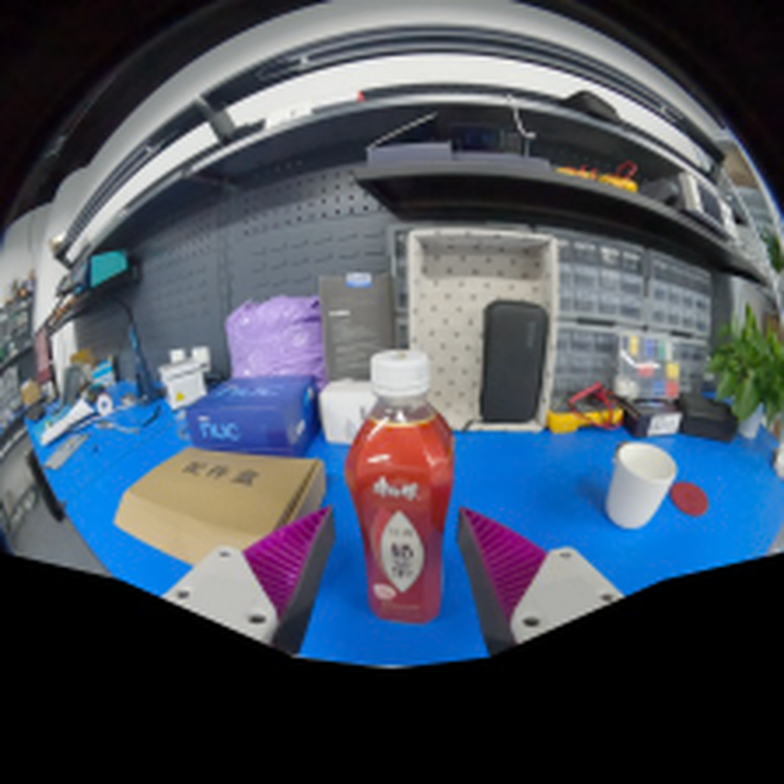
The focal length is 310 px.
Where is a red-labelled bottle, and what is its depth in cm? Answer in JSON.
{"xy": [400, 460], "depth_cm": 14.7}
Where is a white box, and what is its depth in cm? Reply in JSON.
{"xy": [344, 407], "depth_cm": 49.9}
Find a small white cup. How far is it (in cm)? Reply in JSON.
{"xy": [642, 495], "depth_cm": 22.9}
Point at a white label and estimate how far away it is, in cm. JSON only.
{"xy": [400, 544], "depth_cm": 16.5}
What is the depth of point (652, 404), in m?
0.461
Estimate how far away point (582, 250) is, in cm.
47.4
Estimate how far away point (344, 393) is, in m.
0.496
